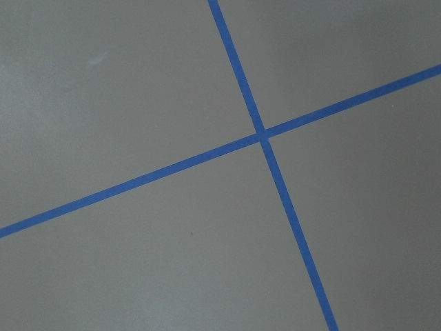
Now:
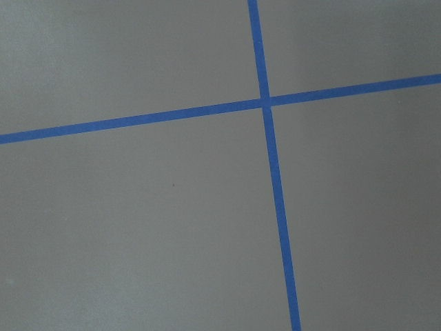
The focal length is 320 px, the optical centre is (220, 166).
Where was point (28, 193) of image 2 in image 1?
[57, 270]
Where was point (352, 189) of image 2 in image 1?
[365, 201]
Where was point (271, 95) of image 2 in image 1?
[265, 127]
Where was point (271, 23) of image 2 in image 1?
[251, 58]
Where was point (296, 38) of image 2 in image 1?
[278, 67]
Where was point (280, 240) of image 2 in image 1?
[306, 264]
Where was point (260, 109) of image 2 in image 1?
[258, 143]
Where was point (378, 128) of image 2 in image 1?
[377, 136]
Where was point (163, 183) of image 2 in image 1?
[181, 233]
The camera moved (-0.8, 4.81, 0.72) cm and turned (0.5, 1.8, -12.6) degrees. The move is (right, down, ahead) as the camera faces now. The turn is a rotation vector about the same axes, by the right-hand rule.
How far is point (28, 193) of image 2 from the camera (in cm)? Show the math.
In image 1: (57, 270)
Lens distortion: small
Corrected for the turn = (57, 270) rotated by (-0.5, -1.8, 12.6) degrees = (24, 235)
Parallax in y = 235 - 193 = 42 px
Pixels from centre = 235 - 166 = 69 px
Depth = (focal length * move down - pixels from centre * move ahead) / parallax = (320 * 4.81 - 69 * 0.72) / 42 = (1539.2 - 49.68) / 42 = 1489.52 / 42 = 35.5 cm
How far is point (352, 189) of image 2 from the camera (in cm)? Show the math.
In image 1: (365, 201)
Lens distortion: small
Corrected for the turn = (365, 201) rotated by (-0.5, -1.8, 12.6) degrees = (342, 233)
Parallax in y = 233 - 189 = 44 px
Pixels from centre = 233 - 166 = 67 px
Depth = (focal length * move down - pixels from centre * move ahead) / parallax = (320 * 4.81 - 67 * 0.72) / 44 = (1539.2 - 48.24) / 44 = 1490.96 / 44 = 33.9 cm
